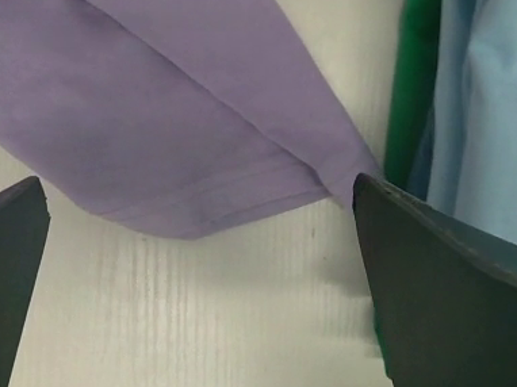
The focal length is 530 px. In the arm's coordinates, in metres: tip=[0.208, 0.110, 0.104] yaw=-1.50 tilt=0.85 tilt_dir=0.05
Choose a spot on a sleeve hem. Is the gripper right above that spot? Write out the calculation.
Sleeve hem: pixel (218, 199)
Where the gripper would land: (200, 153)
Gap right in the image ≈ 0.008 m
Gap up in the image ≈ -0.023 m
Image right, in the arm's axes = (cos(yaw), sin(yaw)) = (cos(-1.50), sin(-1.50)) = (0.071, -0.997)
Image up, in the arm's axes = (-sin(yaw), cos(yaw)) = (0.997, 0.071)
Move = gap right × image right + gap up × image up = 0.008 × (0.071, -0.997) + (-0.023) × (0.997, 0.071) = (-0.022, -0.010) m
New position = tip + move = (0.208, 0.110) + (-0.022, -0.010) = (0.186, 0.100) m
Distance to move = √((-0.022)² + (-0.010)²) = 0.024 m
Lined up (within 0.02 m)? 0.024 ≥ 0.02, so no
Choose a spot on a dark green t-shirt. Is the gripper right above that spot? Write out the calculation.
Dark green t-shirt: pixel (418, 50)
Where the gripper would land: (200, 153)
Gap right in the image ≈ 0.099 m
Gap up in the image ≈ 0.047 m
Image right, in the arm's axes = (cos(yaw), sin(yaw)) = (cos(-1.50), sin(-1.50)) = (0.071, -0.997)
Image up, in the arm's axes = (-sin(yaw), cos(yaw)) = (0.997, 0.071)
Move = gap right × image right + gap up × image up = 0.099 × (0.071, -0.997) + 0.047 × (0.997, 0.071) = (0.054, -0.095) m
New position = tip + move = (0.208, 0.110) + (0.054, -0.095) = (0.262, 0.015) m
Distance to move = √(0.054² + (-0.095)²) = 0.109 m
Lined up (within 0.02 m)? 0.109 ≥ 0.02, so no
